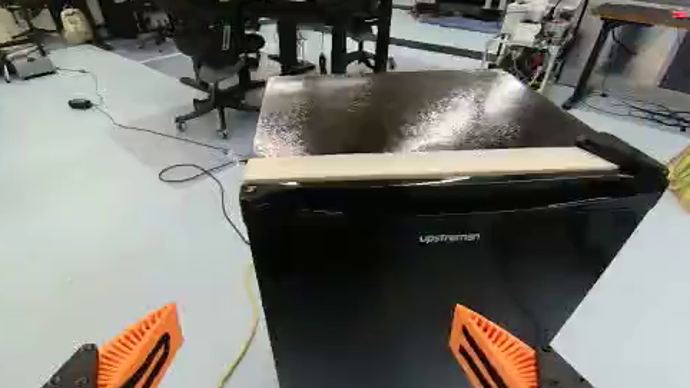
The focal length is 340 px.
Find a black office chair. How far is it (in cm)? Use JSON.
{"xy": [203, 19], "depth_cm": 183.1}
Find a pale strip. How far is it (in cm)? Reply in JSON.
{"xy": [431, 163], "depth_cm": 39.6}
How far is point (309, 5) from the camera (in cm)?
173.7
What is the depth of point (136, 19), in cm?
468.1
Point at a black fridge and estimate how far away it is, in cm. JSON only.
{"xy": [388, 328], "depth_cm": 51.7}
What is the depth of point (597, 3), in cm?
237.0
